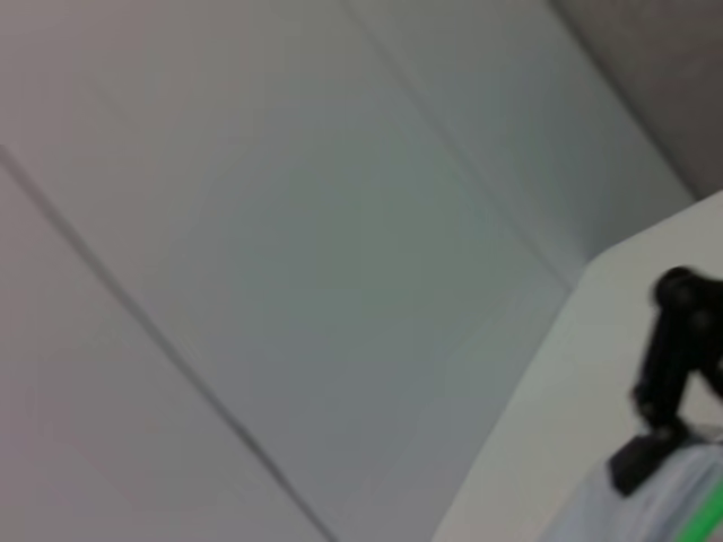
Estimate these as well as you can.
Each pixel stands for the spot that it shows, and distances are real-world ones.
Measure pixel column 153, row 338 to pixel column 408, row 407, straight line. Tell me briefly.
About 19.9 centimeters apart.
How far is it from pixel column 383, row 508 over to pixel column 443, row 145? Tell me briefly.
Around 32.3 centimeters, point to point.
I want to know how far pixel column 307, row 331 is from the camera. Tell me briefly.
Depth: 48.0 centimeters.
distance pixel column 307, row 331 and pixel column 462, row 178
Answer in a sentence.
They're about 23.5 centimeters apart.
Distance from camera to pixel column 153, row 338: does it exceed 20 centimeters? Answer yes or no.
Yes.
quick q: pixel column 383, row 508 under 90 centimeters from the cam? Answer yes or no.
Yes.
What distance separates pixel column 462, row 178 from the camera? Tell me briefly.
Estimated at 62.8 centimeters.
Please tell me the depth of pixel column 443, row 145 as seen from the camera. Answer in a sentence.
The camera is 62.5 centimeters from pixel column 443, row 145.
